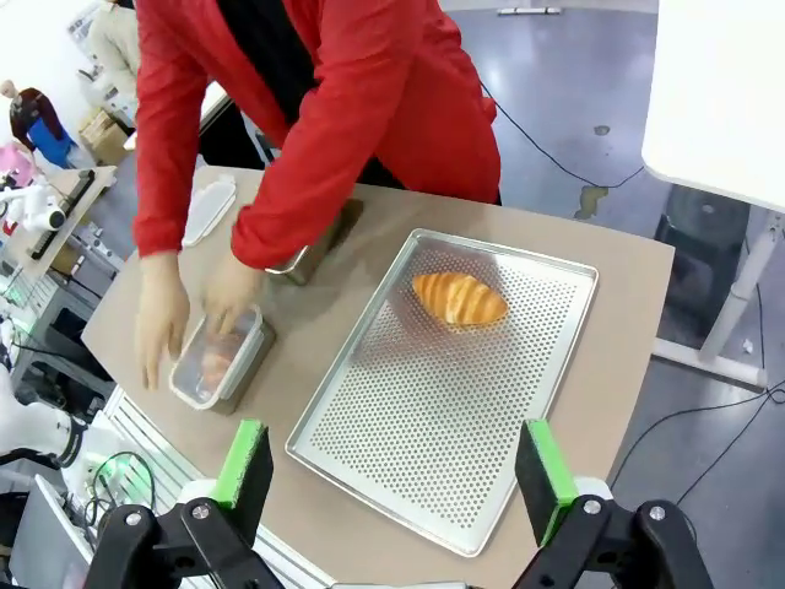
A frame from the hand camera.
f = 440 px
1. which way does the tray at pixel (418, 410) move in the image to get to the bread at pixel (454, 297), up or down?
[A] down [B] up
[B]
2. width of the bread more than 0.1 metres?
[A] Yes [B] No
[B]
